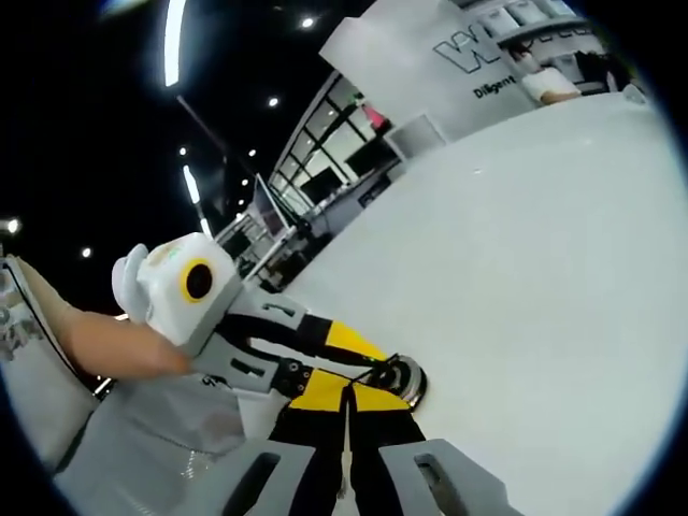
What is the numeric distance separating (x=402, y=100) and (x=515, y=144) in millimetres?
2204

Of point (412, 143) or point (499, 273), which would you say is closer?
point (499, 273)

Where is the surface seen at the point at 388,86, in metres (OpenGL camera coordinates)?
(0.457, 2.040, -1.828)

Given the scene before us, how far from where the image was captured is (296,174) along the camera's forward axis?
4.56m

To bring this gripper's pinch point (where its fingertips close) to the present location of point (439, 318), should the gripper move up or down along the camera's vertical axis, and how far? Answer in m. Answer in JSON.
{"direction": "up", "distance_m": 0.023}

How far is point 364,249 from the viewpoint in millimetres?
454

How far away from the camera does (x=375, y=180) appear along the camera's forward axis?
7.020 feet

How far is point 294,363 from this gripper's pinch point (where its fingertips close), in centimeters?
3.9

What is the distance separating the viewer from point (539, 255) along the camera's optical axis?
0.463ft

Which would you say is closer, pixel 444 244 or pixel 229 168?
pixel 444 244

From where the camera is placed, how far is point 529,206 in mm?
190

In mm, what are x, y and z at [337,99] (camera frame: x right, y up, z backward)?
(-156, 2805, -2877)

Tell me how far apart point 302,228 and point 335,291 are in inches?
21.43

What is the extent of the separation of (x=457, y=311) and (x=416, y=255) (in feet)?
0.44

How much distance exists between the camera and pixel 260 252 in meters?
4.49

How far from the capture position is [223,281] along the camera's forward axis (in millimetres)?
137

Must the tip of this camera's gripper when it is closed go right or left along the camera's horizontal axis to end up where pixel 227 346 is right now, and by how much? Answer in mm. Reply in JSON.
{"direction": "left", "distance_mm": 86}

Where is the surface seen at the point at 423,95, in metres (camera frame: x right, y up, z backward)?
(0.797, 1.864, -1.734)

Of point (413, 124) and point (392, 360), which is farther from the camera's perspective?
point (413, 124)

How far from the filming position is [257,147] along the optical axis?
367.1 cm

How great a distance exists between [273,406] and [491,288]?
0.851 ft

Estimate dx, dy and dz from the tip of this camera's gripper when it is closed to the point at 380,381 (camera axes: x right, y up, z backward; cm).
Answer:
(1.9, -1.1, -1.6)

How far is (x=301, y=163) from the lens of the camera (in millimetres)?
4284

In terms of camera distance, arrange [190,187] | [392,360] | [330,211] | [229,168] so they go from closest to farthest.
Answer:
[392,360]
[229,168]
[330,211]
[190,187]

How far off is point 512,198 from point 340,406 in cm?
30.3

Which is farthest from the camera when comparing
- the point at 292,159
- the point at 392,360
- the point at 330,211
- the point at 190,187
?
the point at 292,159

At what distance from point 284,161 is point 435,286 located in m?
5.15
